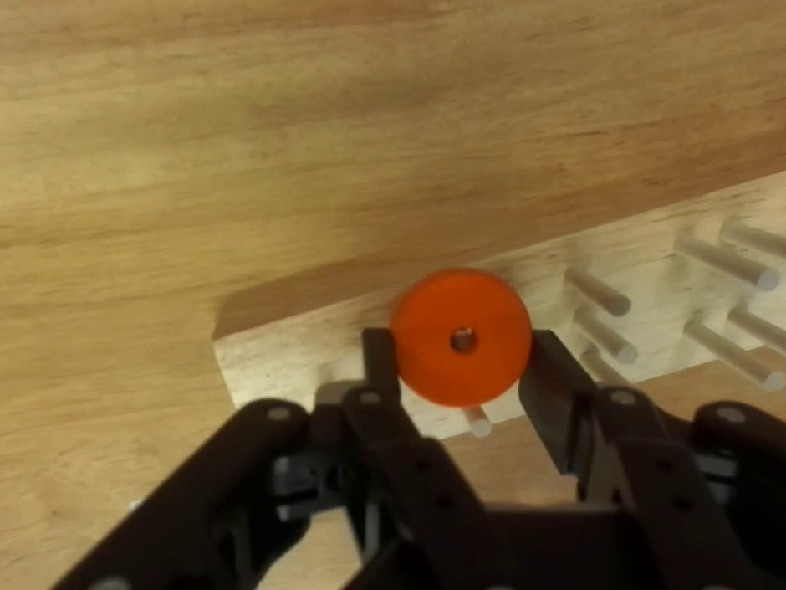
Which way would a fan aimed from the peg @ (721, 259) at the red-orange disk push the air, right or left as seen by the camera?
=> left
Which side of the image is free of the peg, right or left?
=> left
